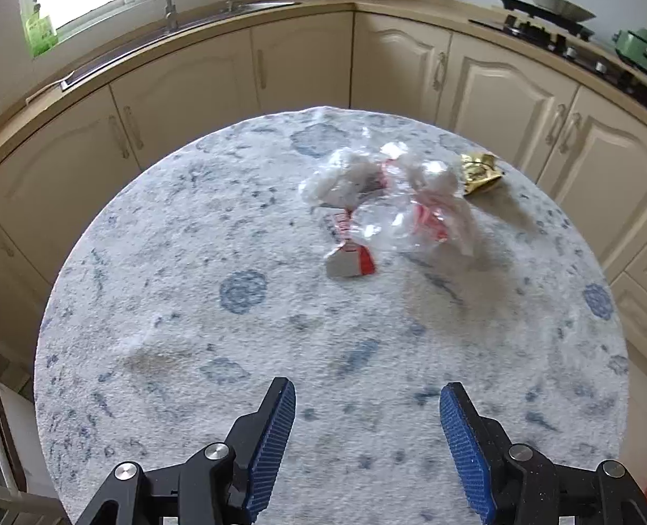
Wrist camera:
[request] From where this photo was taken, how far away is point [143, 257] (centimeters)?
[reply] Approx. 27.9 cm
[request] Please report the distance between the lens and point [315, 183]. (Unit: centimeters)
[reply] Approx. 29.4 cm
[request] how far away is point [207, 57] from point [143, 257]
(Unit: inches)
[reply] Approx. 29.8 in
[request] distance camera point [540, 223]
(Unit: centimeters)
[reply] Approx. 28.5 cm
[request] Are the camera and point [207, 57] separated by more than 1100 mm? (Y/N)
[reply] N
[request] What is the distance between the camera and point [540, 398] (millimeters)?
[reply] Approx. 179 mm
